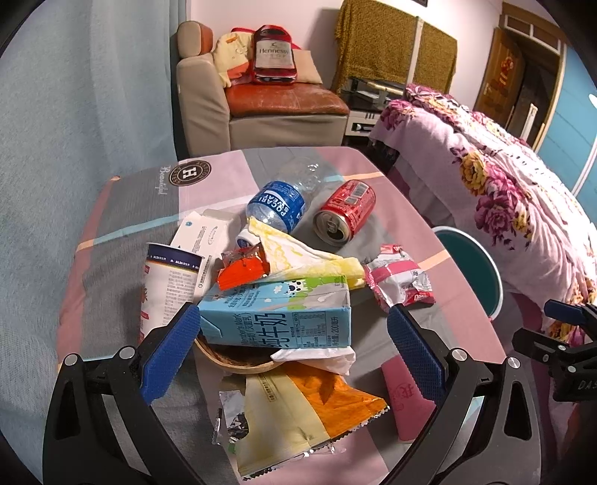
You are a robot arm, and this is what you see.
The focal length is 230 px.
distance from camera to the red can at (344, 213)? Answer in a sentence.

Looking through the camera, the red can at (344, 213) is about 26.5 cm away.

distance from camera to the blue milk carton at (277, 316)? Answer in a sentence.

Looking through the camera, the blue milk carton at (277, 316) is about 15.4 cm away.

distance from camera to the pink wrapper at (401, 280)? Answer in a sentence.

Looking through the camera, the pink wrapper at (401, 280) is about 21.2 cm away.

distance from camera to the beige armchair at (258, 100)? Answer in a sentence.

Looking through the camera, the beige armchair at (258, 100) is about 96.5 cm away.

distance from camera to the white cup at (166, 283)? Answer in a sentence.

Looking through the camera, the white cup at (166, 283) is about 16.7 cm away.

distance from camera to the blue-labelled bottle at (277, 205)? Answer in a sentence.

Looking through the camera, the blue-labelled bottle at (277, 205) is about 25.4 cm away.

